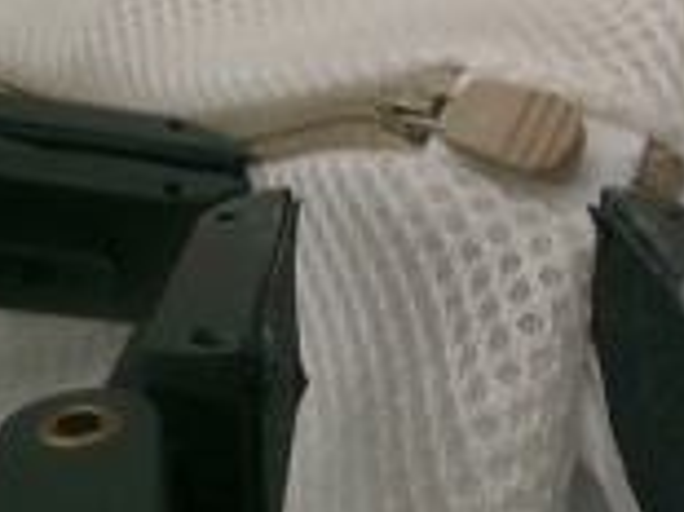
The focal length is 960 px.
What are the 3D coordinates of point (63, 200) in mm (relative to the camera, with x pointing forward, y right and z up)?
(112, -32, 6)

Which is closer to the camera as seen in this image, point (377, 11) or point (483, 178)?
point (483, 178)

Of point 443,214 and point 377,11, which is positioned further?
point 377,11

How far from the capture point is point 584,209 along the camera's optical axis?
0.099m

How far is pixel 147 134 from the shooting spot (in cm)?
12.8

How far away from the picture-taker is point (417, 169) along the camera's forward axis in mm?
107

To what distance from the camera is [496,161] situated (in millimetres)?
102

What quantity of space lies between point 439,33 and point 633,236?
0.066m

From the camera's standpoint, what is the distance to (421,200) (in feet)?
0.335

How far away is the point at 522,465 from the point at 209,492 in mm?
34

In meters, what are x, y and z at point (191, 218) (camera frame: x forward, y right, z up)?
(0.116, -0.018, 0.005)

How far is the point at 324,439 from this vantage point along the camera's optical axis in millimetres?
104

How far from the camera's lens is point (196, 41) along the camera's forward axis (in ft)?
0.571

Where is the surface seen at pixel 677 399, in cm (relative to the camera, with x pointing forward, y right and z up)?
(7.5, 2.7, -1.1)

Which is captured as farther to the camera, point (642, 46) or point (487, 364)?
point (642, 46)

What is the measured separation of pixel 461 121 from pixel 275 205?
0.083 feet

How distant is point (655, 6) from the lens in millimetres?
127

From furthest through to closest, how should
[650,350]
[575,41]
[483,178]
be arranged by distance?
[575,41] → [483,178] → [650,350]

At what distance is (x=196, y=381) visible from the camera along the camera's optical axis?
0.071m

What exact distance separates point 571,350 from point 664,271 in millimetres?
17

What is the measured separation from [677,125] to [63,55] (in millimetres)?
123

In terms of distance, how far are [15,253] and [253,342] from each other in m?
0.053

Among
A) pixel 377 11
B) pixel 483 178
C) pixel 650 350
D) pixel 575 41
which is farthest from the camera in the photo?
pixel 377 11
